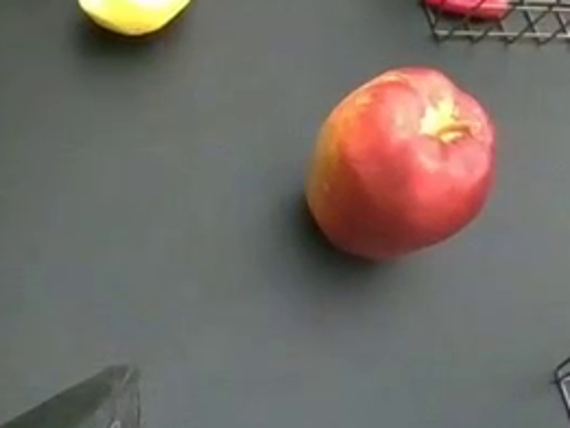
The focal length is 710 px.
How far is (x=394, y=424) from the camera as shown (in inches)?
12.32

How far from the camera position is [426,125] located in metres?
0.288

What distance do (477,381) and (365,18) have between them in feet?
0.711

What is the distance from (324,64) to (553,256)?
0.163 metres

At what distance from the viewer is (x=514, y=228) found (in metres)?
0.385

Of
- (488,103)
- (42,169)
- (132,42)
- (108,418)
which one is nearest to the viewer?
(108,418)

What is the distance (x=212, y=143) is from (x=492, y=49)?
196mm

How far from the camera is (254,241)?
336 mm

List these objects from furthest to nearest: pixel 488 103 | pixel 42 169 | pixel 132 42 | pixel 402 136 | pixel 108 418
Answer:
1. pixel 488 103
2. pixel 132 42
3. pixel 42 169
4. pixel 402 136
5. pixel 108 418

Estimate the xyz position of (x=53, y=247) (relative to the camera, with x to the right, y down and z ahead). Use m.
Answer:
(-0.098, 0.015, 0.307)

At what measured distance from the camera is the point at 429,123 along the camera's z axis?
28.9cm

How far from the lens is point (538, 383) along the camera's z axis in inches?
13.54

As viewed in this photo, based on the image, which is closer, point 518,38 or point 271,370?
point 271,370

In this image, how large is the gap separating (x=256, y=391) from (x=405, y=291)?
92 millimetres

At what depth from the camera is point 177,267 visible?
319mm

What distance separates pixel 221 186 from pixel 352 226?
73 millimetres

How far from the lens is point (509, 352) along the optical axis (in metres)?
0.348

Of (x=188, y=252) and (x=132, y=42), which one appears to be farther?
(x=132, y=42)

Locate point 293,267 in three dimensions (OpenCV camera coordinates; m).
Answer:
(0.005, 0.026, 0.335)

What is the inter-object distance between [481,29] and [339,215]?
205 millimetres

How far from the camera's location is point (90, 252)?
12.24 inches

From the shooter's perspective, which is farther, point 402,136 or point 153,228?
point 153,228

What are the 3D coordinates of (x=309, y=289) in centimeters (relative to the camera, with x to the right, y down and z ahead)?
(1.2, 3.6, 33.3)
